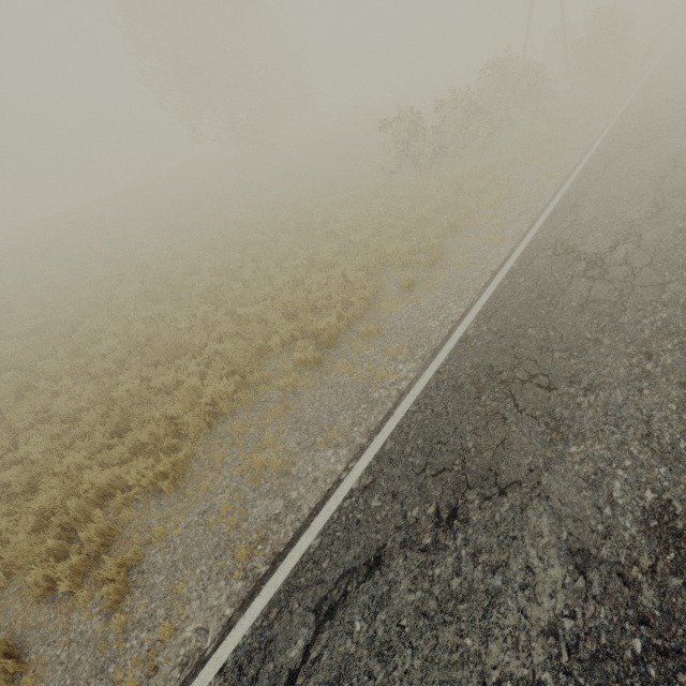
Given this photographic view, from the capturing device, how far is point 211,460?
6.09 metres

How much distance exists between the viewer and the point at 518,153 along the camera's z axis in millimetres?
14859

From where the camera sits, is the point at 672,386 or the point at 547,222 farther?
the point at 547,222

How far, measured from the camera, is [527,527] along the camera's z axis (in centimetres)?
388

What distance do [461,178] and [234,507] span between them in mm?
13678

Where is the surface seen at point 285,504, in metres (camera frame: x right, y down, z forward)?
(-0.85, 2.39, 5.09)

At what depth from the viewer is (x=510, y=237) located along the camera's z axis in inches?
378

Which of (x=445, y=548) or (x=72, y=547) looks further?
(x=72, y=547)

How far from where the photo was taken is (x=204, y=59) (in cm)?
2972

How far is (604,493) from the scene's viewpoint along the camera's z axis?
3949 mm

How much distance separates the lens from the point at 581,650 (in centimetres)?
304

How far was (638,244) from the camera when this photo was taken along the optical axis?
748 centimetres

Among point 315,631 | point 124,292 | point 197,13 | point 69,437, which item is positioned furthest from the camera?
point 197,13

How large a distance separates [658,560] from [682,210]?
8584mm

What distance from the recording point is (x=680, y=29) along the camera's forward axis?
31.8 m

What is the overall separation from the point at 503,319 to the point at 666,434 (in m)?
3.09

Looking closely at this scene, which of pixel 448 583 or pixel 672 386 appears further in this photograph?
pixel 672 386

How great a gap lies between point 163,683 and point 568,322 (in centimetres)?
775

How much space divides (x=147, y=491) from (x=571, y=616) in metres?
6.15

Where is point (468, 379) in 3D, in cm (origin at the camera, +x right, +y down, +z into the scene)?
(213, 63, 581)

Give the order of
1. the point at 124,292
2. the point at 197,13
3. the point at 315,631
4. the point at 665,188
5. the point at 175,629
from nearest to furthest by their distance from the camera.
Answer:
the point at 315,631 → the point at 175,629 → the point at 665,188 → the point at 124,292 → the point at 197,13
